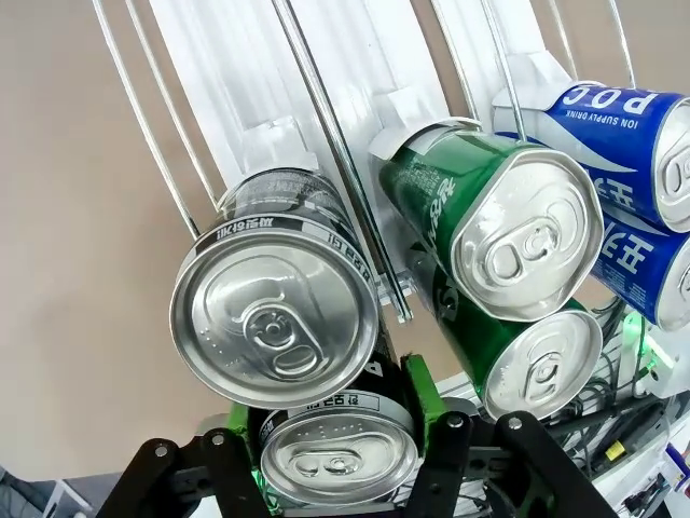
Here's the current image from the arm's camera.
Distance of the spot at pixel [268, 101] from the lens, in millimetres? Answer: about 201 mm
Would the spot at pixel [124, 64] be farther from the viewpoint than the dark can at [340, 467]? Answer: yep
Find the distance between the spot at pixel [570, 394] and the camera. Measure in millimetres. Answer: about 129 mm
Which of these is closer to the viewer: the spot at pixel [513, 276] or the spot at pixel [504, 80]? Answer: the spot at pixel [513, 276]
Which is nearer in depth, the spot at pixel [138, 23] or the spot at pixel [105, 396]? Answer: the spot at pixel [138, 23]
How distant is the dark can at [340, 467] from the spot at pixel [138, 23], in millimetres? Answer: about 245 mm
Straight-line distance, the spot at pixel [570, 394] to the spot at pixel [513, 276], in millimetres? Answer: about 68 mm
